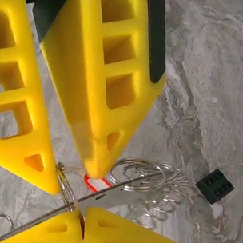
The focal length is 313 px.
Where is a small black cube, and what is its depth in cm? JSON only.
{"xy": [213, 186], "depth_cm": 39.4}
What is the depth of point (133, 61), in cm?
9.2
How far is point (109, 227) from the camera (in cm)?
8.0
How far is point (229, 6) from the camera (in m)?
0.647
